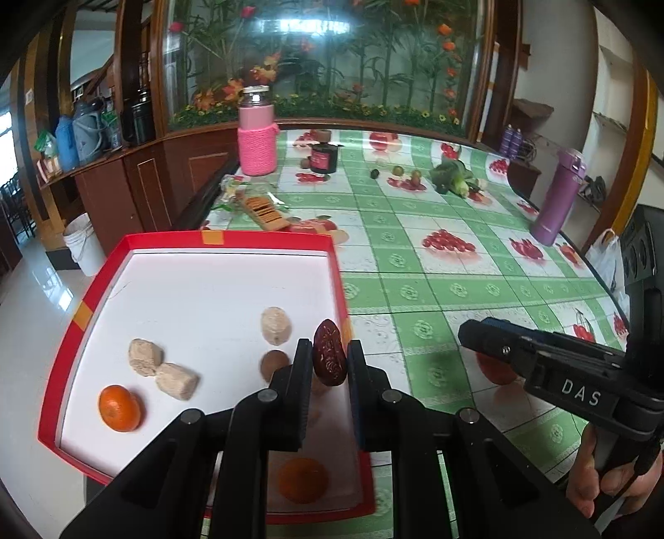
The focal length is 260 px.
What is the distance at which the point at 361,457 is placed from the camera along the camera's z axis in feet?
0.432

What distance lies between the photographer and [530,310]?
0.257m

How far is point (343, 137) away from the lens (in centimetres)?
58.1

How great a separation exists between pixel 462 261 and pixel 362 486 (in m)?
0.297

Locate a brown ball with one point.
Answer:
[274, 365]

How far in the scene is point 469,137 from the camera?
123.0 cm

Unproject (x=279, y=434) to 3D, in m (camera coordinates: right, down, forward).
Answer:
(-0.015, 0.047, 0.066)

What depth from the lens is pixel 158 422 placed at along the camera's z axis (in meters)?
0.135

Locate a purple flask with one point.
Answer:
(558, 199)

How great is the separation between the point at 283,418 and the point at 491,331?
125 mm

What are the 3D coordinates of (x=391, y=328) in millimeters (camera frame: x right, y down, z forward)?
(58, 45, 231)

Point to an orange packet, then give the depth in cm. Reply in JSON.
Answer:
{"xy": [266, 214], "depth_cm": 34.6}

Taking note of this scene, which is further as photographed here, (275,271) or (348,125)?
(348,125)

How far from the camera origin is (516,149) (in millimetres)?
1142

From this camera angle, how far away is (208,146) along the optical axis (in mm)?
1083

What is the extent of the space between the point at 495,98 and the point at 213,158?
176.5 cm

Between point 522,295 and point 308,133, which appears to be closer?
point 522,295

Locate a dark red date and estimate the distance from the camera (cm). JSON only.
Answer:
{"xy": [330, 359], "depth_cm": 11.4}

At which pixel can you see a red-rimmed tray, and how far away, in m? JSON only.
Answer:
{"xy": [266, 239], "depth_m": 0.275}

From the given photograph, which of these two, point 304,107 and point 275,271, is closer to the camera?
point 275,271

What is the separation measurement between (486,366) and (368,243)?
206mm

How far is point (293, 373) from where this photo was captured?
93 mm

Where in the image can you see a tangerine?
(120, 409)
